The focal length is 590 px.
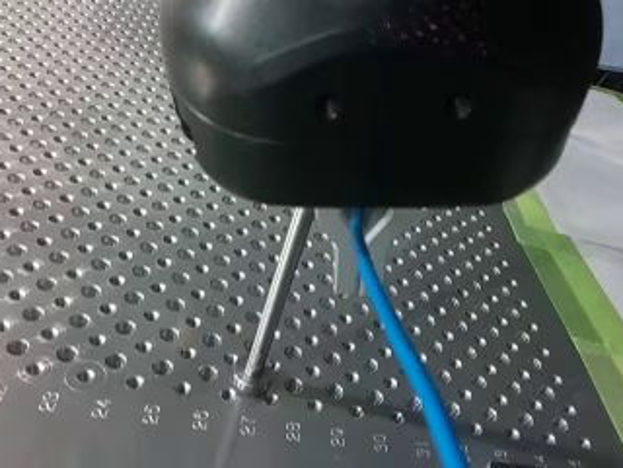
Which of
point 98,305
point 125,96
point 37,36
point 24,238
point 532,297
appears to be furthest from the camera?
point 37,36

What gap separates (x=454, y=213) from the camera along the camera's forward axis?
0.44 meters

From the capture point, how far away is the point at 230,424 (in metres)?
0.25

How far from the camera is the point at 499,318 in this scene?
1.167ft

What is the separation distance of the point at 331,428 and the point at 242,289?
91 millimetres

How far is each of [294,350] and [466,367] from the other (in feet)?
0.31

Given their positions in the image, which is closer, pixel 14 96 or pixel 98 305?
pixel 98 305

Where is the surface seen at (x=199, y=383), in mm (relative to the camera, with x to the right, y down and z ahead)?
(-50, 66, 260)

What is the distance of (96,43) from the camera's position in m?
0.51

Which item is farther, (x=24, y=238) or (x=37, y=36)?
(x=37, y=36)

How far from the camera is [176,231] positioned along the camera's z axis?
0.34m

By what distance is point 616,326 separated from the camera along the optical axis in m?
0.38

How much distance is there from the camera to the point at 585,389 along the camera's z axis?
1.068 feet

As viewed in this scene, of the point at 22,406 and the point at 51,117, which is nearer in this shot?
the point at 22,406

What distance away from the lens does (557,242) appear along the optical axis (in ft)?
1.47

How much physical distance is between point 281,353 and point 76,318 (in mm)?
96

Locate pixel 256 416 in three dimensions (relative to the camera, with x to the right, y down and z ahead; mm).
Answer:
(-24, 79, 254)

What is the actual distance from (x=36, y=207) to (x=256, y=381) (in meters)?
0.16

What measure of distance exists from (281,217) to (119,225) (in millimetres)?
99

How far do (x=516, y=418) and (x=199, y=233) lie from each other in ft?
0.65

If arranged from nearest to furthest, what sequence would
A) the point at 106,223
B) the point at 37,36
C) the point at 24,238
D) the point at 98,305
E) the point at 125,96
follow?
the point at 98,305, the point at 24,238, the point at 106,223, the point at 125,96, the point at 37,36

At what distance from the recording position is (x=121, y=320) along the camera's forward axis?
0.28 m

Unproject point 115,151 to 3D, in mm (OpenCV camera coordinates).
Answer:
(-127, -54, 387)
